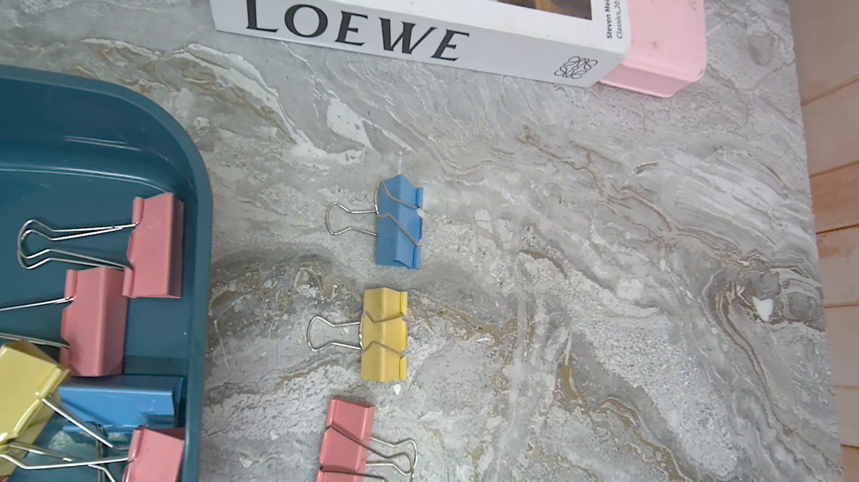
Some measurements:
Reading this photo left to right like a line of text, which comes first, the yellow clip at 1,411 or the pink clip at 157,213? the yellow clip
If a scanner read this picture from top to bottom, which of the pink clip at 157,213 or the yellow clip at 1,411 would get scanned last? the yellow clip
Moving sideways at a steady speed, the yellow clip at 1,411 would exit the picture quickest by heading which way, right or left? left
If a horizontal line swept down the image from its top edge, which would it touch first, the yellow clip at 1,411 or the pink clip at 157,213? the pink clip
